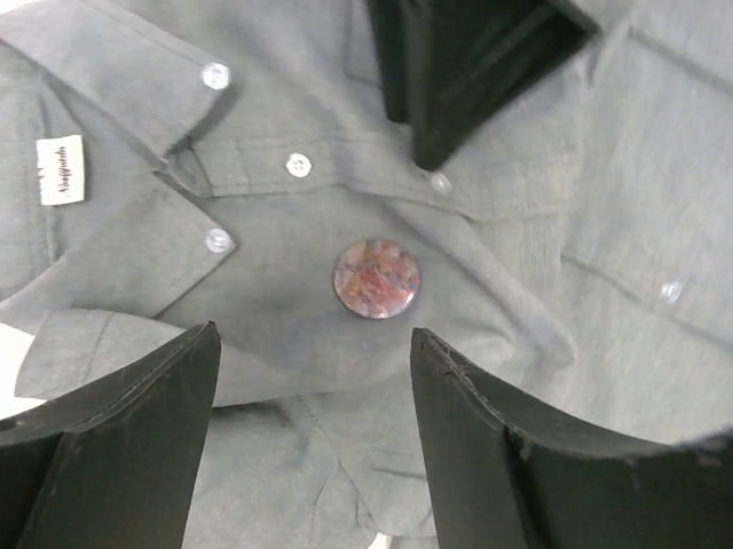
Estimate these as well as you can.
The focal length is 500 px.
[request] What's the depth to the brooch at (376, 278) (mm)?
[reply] 246
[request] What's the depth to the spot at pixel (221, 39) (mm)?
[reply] 245
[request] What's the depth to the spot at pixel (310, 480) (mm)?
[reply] 253
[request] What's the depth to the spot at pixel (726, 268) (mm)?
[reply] 312
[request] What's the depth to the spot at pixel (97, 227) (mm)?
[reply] 216
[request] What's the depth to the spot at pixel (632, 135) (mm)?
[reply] 301
